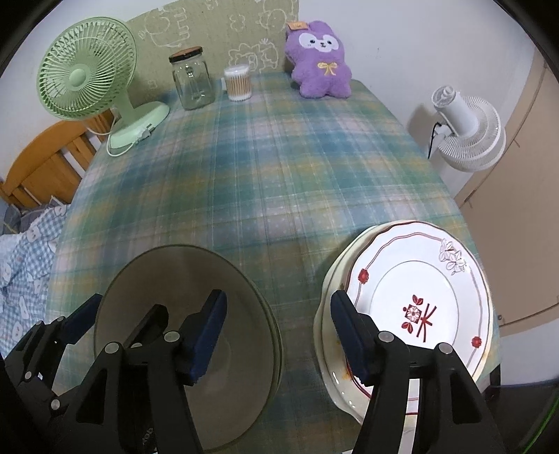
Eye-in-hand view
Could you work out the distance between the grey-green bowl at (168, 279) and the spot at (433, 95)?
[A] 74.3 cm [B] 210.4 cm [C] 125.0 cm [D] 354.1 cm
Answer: A
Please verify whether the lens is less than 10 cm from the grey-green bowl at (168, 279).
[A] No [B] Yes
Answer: A
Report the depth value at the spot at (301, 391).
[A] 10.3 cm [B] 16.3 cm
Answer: B
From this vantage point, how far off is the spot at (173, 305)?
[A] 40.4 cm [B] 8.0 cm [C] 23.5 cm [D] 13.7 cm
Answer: D
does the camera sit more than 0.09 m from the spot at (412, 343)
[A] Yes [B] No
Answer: A
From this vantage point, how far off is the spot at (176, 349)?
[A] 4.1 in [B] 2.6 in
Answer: B
